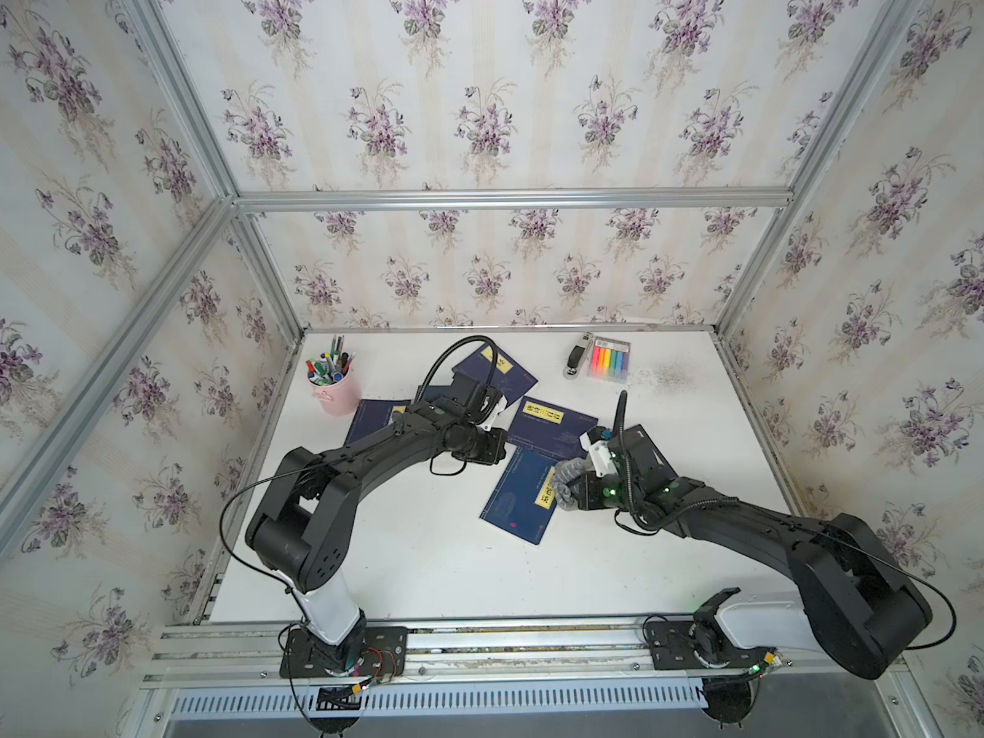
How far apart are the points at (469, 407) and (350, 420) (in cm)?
42.3
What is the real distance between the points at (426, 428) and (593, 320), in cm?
79.3
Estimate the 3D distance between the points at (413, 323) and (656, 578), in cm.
85.6
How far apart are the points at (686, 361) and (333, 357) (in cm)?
88.1
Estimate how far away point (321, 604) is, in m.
0.553
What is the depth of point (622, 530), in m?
0.751
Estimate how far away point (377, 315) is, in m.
1.245
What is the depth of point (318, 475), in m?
0.507
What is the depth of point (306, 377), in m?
0.988
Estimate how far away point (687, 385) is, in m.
1.123
